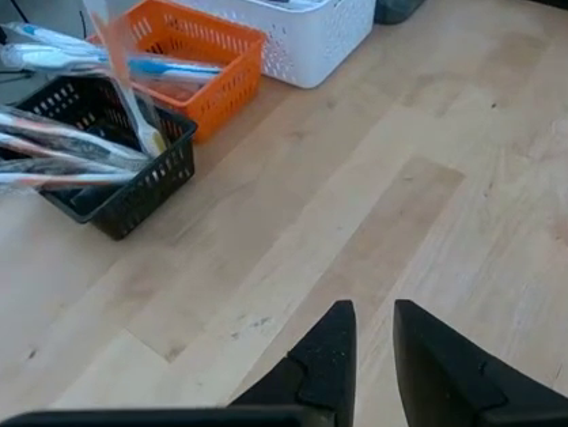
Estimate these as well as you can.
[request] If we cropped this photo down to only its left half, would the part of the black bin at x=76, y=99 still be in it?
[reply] yes
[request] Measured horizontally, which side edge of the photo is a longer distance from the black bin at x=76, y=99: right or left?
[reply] right
